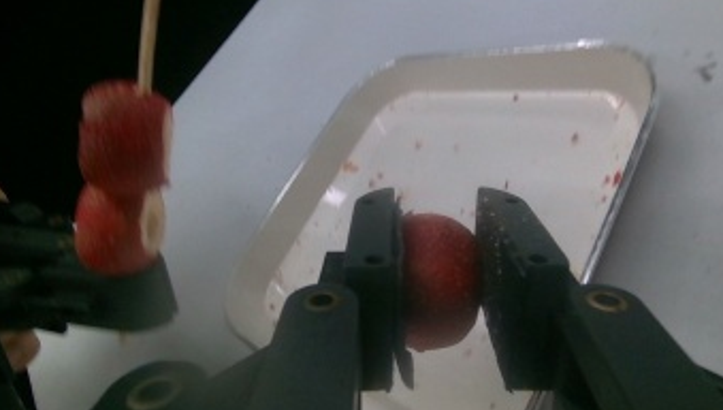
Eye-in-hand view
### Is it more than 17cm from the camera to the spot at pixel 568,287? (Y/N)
N

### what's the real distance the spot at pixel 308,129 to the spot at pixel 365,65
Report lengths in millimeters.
54mm

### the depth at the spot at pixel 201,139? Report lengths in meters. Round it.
0.39m

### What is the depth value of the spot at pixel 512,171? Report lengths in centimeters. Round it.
17cm

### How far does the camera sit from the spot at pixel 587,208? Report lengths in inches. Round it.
6in

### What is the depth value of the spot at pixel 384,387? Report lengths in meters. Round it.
0.08m

